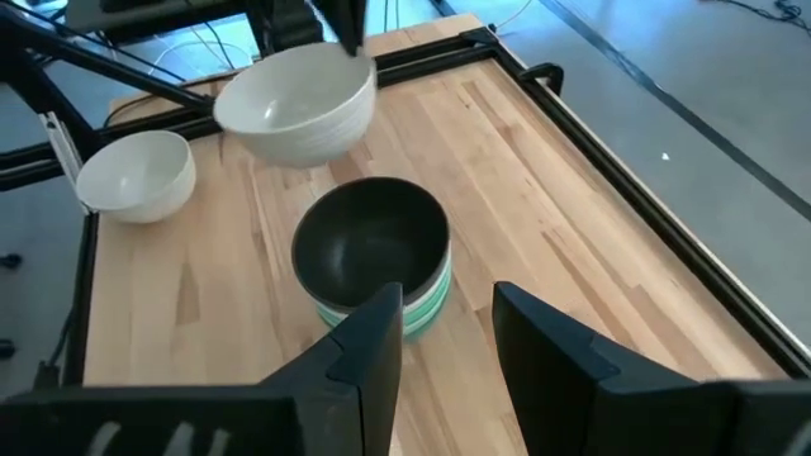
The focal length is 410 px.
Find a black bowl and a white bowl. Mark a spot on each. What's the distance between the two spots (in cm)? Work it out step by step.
Black bowl: at (373, 232), depth ≈ 45.4 cm
White bowl: at (136, 179), depth ≈ 61.8 cm
Difference across the image ≈ 38.2 cm
Depth difference = 61.8 - 45.4 = 16.4 cm
Distance = sqrt(difference across the image^2 + depth difference^2) = sqrt(38.2^2 + 16.4^2) = 41.6 cm
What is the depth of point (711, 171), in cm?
176.2
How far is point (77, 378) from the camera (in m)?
0.473
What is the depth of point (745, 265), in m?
1.498
